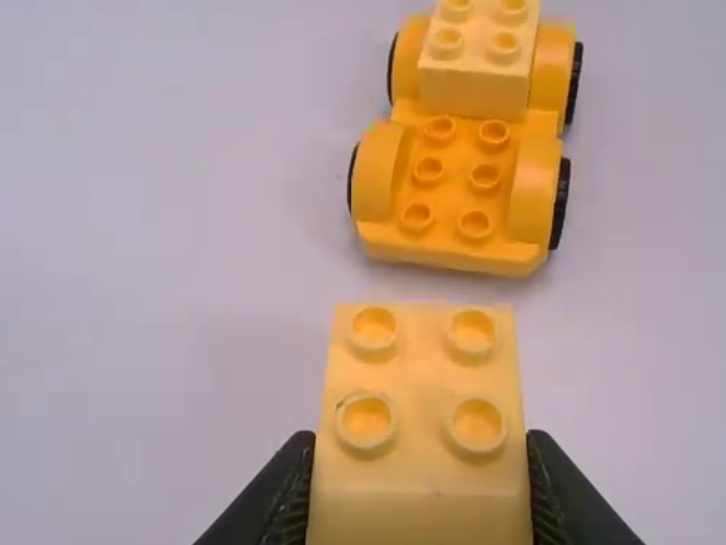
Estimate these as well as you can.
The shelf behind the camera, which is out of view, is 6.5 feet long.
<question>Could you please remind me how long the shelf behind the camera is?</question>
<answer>The shelf is 6.5 feet long.</answer>
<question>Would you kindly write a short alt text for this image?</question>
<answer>A gripper holds a yellow toy brick near a toy car base.</answer>
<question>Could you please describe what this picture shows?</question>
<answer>A pale yellow toy brick with four studs is held between two dark gripper fingers, in front of a yellow-orange toy car base with black wheels and another pale yellow brick on top, all against a plain light surface.</answer>
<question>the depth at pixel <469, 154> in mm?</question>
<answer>163</answer>
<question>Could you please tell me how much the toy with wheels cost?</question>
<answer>I can't tell from the photo.</answer>
